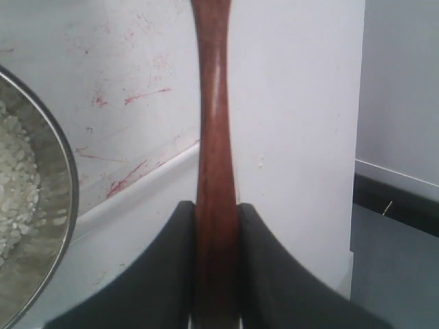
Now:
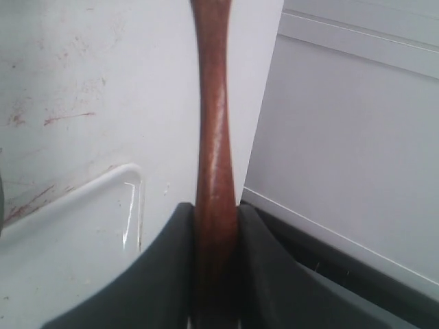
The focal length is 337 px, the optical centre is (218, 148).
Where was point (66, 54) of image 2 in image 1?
[132, 34]
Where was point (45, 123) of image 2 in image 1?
[126, 102]
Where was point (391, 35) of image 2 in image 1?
out of view
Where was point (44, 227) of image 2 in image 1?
[145, 200]
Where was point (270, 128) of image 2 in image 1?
[381, 90]
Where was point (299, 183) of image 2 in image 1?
[428, 147]
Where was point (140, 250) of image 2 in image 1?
hidden
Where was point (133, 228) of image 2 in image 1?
hidden
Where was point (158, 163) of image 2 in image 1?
[245, 134]
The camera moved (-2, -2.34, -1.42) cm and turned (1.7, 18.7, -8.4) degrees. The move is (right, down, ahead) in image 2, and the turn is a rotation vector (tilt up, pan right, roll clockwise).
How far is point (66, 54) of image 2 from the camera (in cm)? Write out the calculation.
Match in image 1: (132, 34)
Lens distortion: small
With the camera's turn undone = (132, 34) rotated by (-1.7, -18.7, 8.4) degrees = (22, 8)
Disparity in y = 8 - 54 = -46 px
Pixels from centre = 8 - 148 = -140 px
Depth = (focal length × move down - pixels from centre × move ahead) / disparity = (337 × (-2.34) - (-140) × (-1.42)) / (-46) = (-788.58 - 198.8) / (-46) = -987.38 / (-46) = 21.5 cm
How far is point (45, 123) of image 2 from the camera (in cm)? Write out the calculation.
Match in image 1: (126, 102)
Lens distortion: small
With the camera's turn undone = (126, 102) rotated by (-1.7, -18.7, 8.4) degrees = (1, 82)
Disparity in x = 1 - 45 = -44 px
Pixels from centre = 1 - 218 = -217 px
Depth = (focal length × move right - pixels from centre × move ahead) / disparity = (337 × (-2) - (-217) × (-1.42)) / (-44) = (-674 - 308.14) / (-44) = -982.14 / (-44) = 22.3 cm
